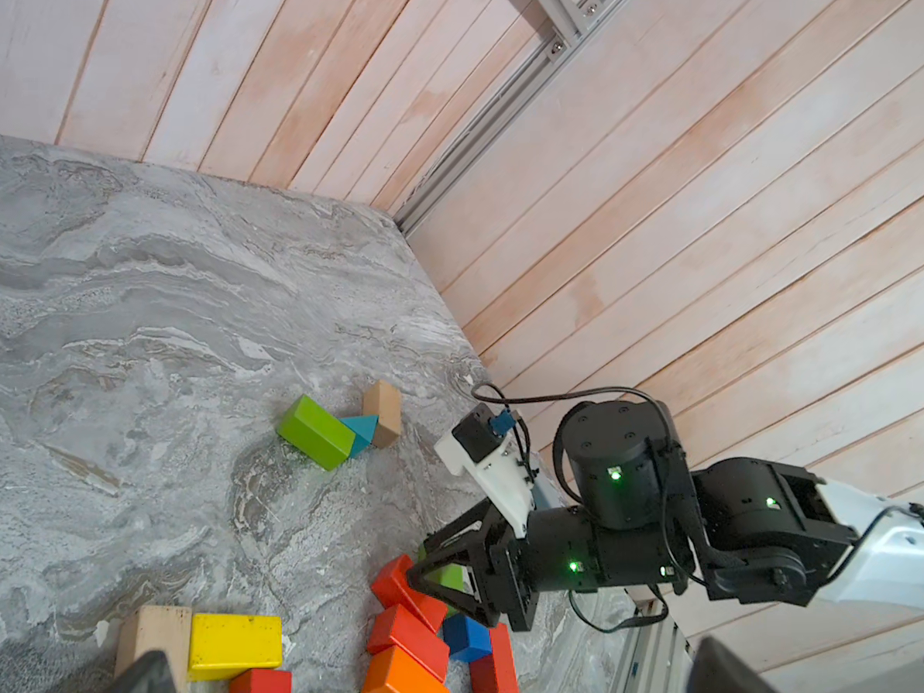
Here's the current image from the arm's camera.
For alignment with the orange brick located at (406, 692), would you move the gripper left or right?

left

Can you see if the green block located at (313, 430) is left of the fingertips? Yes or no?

yes

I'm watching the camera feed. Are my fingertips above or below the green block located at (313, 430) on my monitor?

below

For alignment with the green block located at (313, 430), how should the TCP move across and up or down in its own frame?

left by 10.1 centimetres and down by 15.8 centimetres

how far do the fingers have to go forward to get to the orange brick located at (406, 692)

roughly 17.3 centimetres

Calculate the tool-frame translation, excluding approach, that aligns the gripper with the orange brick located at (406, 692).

left by 1.8 centimetres and down by 27.5 centimetres

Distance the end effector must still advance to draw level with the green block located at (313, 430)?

roughly 31.3 centimetres

